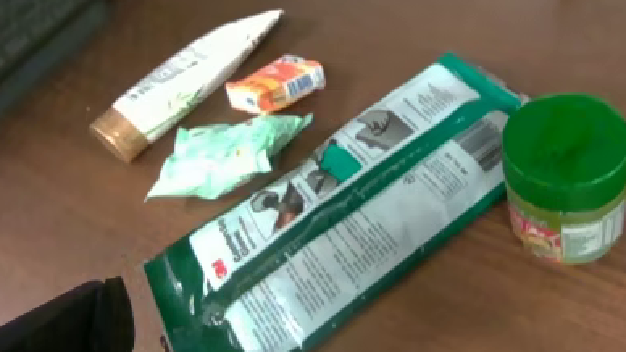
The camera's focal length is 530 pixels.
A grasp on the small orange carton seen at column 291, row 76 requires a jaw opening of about 1.6 inches.
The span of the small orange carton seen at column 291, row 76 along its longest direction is 3.3 inches.
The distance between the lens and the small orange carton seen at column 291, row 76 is 17.9 inches.
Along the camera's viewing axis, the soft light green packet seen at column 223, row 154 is 16.2 inches out.
